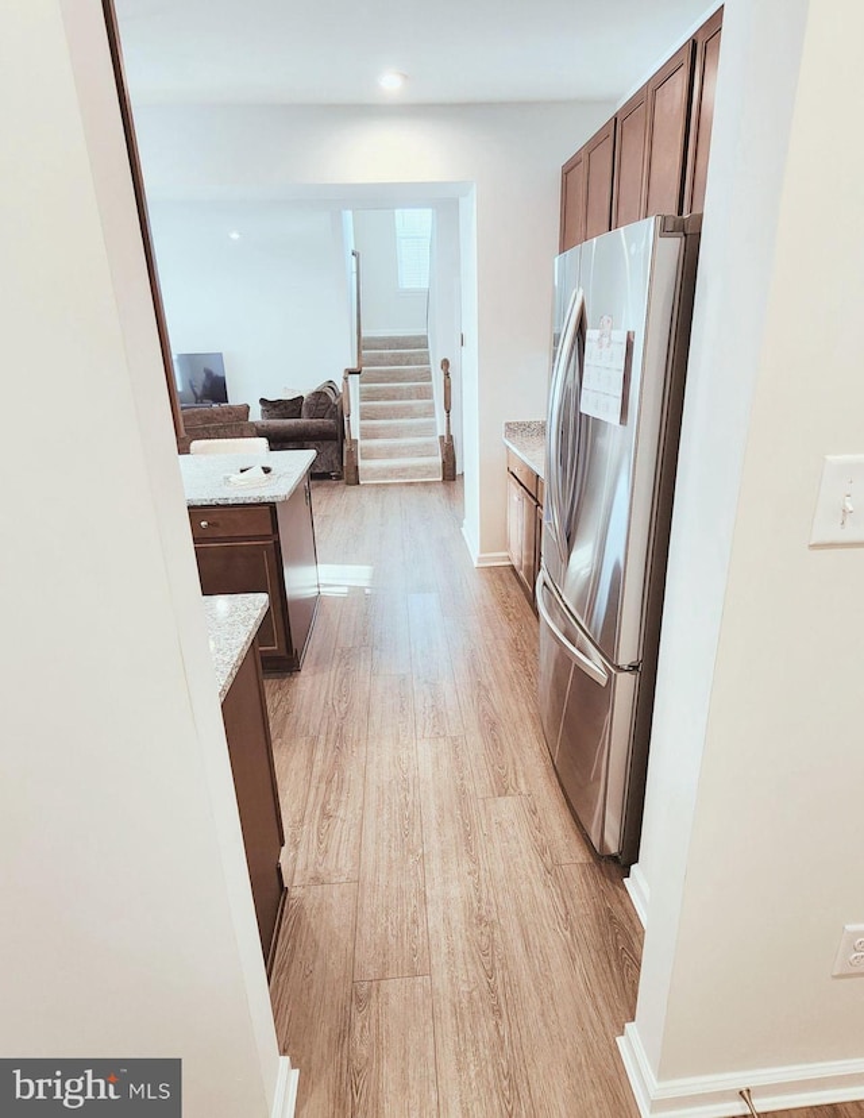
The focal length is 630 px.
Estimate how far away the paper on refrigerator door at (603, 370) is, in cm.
158.4
